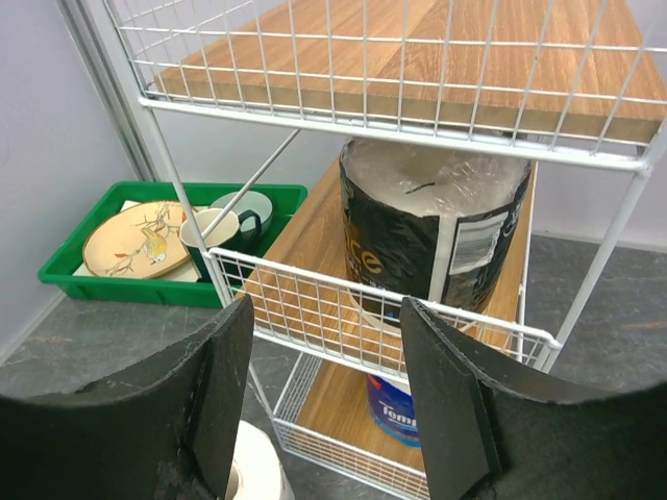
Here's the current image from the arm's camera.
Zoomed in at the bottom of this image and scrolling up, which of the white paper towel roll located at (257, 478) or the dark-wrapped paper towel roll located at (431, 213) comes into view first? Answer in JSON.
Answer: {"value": "the white paper towel roll"}
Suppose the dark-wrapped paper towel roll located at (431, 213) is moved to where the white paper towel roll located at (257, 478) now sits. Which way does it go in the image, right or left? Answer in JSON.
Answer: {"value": "left"}
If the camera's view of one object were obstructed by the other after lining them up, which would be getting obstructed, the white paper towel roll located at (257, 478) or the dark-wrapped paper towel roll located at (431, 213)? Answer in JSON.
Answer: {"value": "the white paper towel roll"}
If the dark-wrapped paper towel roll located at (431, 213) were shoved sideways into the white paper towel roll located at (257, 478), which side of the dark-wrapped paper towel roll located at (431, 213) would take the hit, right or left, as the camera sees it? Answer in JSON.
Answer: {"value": "left"}
